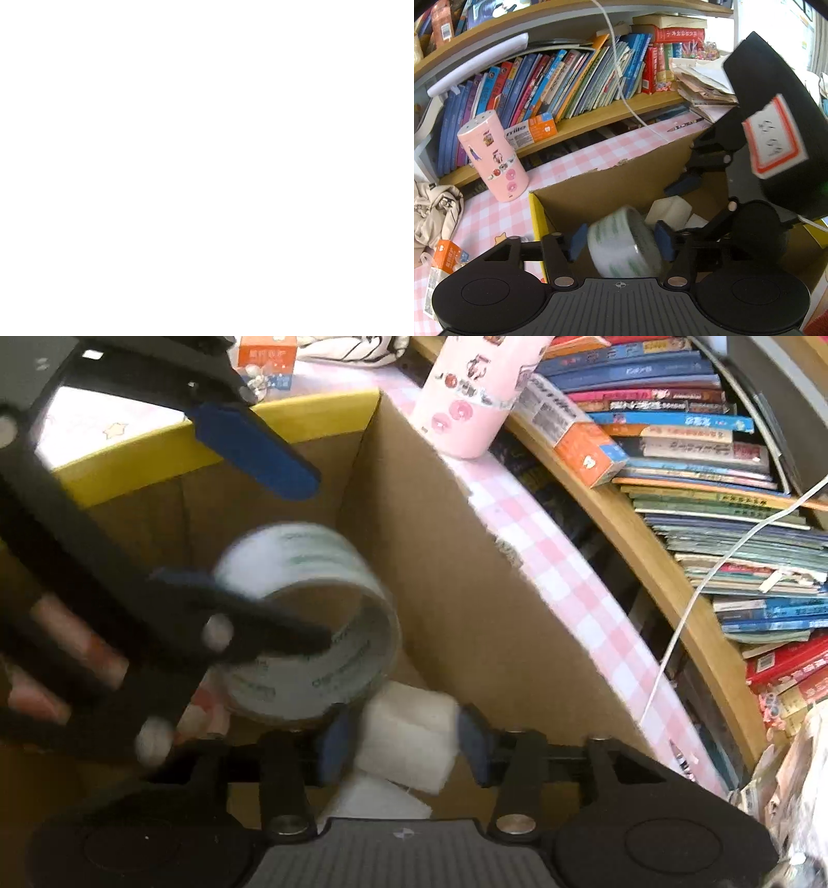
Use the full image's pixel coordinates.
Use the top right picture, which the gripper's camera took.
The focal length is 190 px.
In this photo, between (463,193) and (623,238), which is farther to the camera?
(463,193)

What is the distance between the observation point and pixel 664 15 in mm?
381

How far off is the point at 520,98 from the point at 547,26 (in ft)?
0.74

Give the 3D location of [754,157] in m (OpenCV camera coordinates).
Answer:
(0.051, -0.008, 0.062)

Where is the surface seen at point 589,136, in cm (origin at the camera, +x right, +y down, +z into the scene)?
(-8.8, -11.2, 49.8)

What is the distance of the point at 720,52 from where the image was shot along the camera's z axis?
48.4cm

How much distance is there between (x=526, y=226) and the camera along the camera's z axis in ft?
0.96

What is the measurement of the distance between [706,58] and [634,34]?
23.8 cm

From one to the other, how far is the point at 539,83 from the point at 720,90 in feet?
1.26

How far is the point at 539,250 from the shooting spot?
8.8cm

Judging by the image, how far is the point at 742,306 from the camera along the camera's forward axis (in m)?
0.04

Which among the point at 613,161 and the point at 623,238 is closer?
the point at 623,238

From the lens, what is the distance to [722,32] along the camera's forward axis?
0.44 m

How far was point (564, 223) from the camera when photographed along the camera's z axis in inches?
8.58

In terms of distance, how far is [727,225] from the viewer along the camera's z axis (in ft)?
0.41

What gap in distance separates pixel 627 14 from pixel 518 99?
42.7 cm
